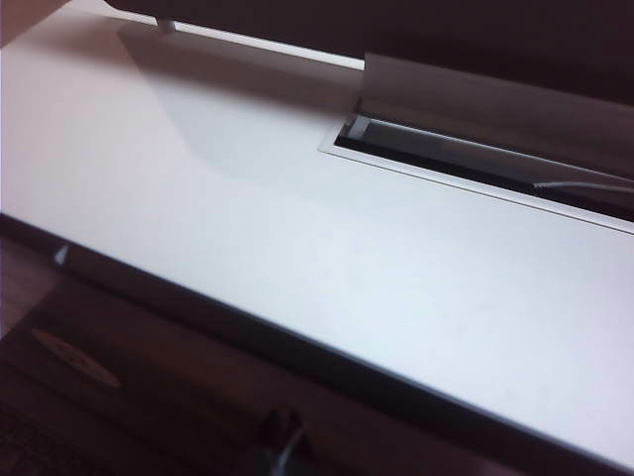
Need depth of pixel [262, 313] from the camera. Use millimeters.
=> 376 millimeters
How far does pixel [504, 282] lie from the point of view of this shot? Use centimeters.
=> 39 centimeters
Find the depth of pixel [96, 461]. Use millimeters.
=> 293 millimeters
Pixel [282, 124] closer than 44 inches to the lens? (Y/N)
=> Y
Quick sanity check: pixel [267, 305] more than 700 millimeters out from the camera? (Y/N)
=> N
